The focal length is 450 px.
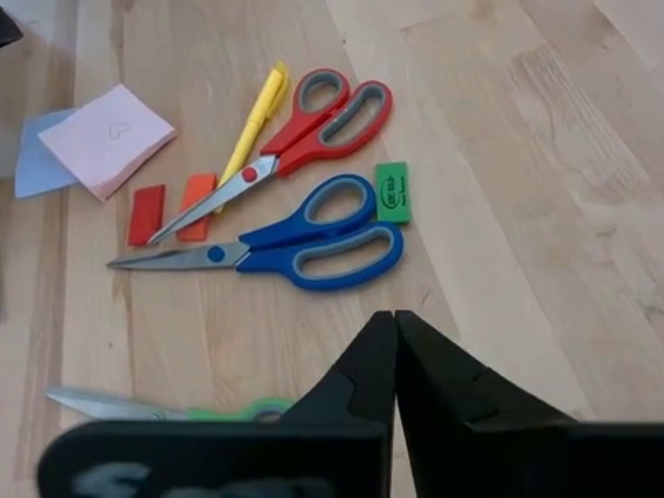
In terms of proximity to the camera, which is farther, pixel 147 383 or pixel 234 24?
pixel 234 24

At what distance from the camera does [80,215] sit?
0.332 metres

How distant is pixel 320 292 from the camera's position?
26.7cm

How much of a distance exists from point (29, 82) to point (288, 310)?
34.9cm

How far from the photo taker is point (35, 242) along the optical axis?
0.329 metres

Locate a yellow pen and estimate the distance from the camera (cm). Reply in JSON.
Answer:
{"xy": [255, 118], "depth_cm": 32.9}

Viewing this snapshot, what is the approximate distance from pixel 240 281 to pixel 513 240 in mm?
167

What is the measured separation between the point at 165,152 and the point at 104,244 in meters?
0.081

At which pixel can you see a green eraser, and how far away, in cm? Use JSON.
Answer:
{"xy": [390, 192], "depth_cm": 28.0}

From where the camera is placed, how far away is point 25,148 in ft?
1.229

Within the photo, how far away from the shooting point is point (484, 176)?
0.280 m

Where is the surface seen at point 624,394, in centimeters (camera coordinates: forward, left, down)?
(21.1, -14.2, 7.1)

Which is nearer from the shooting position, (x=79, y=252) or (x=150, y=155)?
(x=79, y=252)

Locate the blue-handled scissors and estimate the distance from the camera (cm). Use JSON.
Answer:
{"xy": [277, 249], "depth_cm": 27.6}

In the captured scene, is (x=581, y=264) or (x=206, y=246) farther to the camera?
(x=206, y=246)

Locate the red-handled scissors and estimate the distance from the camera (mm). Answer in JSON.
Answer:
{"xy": [305, 132], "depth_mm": 313}

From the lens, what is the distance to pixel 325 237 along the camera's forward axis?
0.275 meters

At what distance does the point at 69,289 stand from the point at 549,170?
1.054ft

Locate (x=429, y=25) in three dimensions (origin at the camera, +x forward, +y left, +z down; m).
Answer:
(0.351, -0.077, -0.177)

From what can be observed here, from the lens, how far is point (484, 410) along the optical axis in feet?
0.194

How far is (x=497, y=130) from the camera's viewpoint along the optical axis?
294mm
